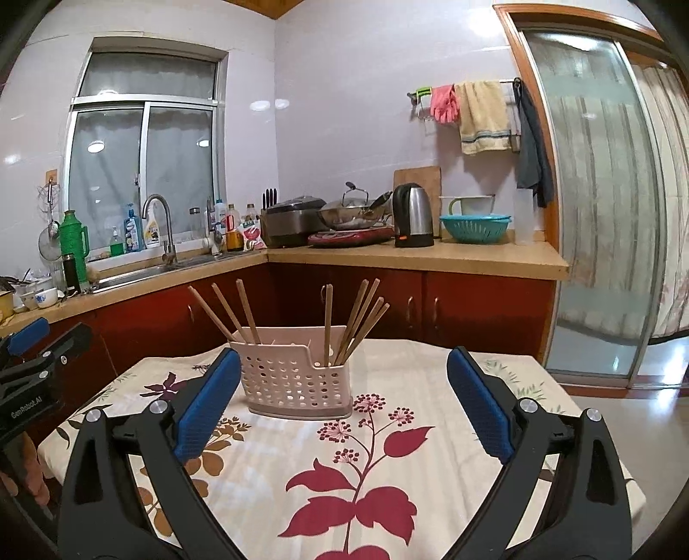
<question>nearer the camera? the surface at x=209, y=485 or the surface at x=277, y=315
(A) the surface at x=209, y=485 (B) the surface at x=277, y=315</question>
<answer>(A) the surface at x=209, y=485</answer>
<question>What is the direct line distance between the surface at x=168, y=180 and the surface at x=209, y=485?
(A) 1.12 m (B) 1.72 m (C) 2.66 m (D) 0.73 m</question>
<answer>(B) 1.72 m</answer>
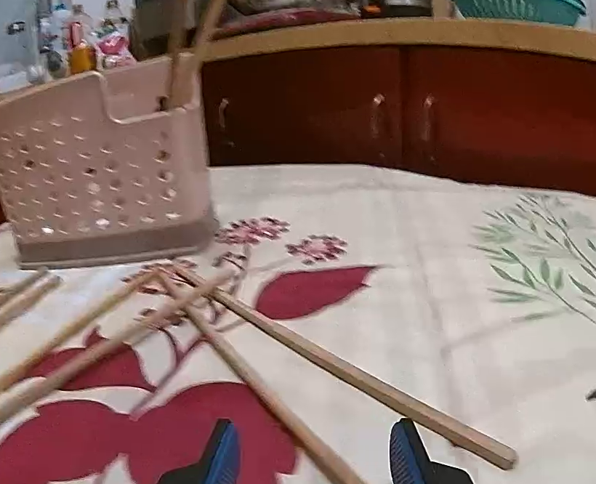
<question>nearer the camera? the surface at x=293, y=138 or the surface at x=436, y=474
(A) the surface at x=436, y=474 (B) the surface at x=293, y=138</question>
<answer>(A) the surface at x=436, y=474</answer>
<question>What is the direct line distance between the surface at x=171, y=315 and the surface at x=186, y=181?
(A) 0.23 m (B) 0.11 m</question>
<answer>(B) 0.11 m</answer>
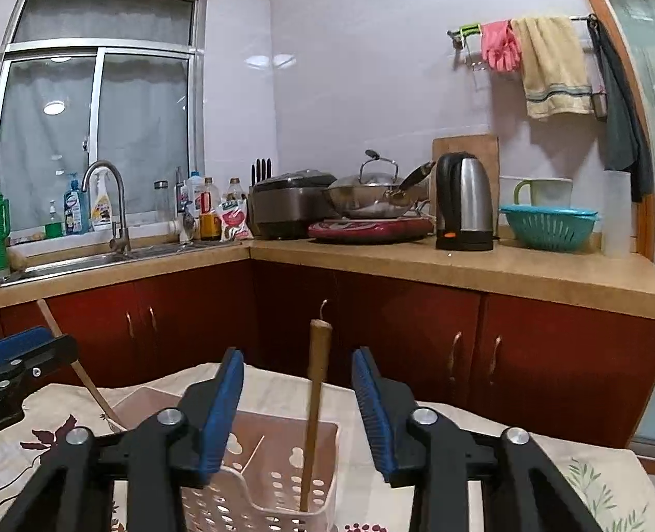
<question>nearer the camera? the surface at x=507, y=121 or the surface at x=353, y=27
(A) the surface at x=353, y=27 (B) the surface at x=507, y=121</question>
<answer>(B) the surface at x=507, y=121</answer>
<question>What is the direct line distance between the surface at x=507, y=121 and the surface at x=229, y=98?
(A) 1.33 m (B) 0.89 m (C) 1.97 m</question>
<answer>(A) 1.33 m</answer>
